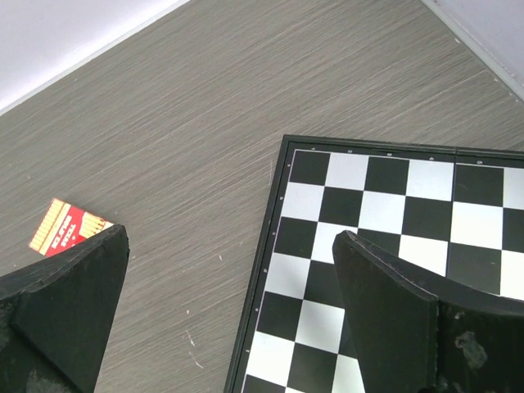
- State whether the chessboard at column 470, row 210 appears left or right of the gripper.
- Right, I think.
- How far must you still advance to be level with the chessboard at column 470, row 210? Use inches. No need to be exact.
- 4 in in the pointing direction.
